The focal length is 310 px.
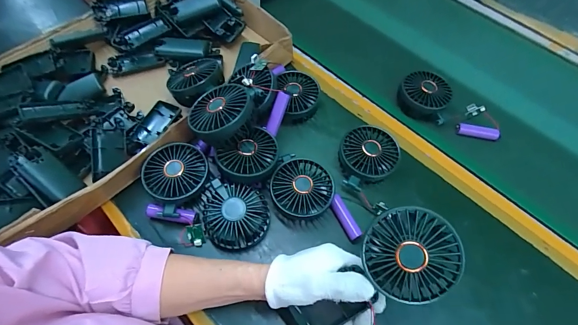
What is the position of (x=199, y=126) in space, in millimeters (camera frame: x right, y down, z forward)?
(-114, -46, 400)

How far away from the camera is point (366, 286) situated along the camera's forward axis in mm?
295

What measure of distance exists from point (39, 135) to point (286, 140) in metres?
0.345

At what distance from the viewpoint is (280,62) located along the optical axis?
551 millimetres

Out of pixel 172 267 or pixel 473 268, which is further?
pixel 473 268

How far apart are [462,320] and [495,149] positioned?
294mm

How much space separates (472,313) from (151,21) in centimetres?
68.1

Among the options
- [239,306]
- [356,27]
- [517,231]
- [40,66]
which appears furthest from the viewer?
[356,27]

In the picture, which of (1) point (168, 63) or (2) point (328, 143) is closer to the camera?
(2) point (328, 143)

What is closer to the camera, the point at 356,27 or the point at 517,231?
the point at 517,231

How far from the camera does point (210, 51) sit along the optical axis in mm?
573

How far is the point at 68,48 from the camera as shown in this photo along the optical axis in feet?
1.723

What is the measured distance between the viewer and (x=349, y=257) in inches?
12.95

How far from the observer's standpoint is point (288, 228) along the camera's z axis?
444mm

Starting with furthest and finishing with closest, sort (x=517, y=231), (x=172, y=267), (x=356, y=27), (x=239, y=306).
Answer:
(x=356, y=27)
(x=517, y=231)
(x=239, y=306)
(x=172, y=267)

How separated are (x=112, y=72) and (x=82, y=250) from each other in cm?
33.7

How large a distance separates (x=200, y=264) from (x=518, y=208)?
46.3 centimetres

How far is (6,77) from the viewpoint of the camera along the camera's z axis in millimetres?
482

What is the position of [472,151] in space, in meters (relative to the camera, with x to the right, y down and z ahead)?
(0.318, -0.020, 0.545)

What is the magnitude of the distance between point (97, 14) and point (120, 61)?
0.092m

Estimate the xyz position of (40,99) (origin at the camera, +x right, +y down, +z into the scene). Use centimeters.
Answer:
(-37.0, -9.3, 46.8)

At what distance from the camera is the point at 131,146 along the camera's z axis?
0.457 meters

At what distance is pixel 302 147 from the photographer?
1.659 feet
